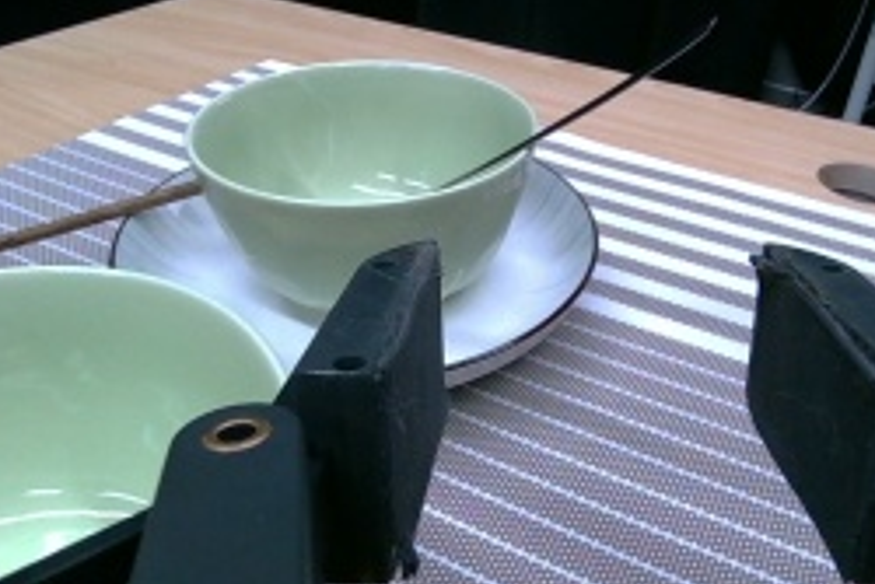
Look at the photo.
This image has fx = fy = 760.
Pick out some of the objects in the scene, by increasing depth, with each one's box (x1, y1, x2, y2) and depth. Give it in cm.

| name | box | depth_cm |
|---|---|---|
| white plate | [108, 161, 598, 388] | 31.2 |
| light green bowl | [186, 63, 536, 311] | 31.7 |

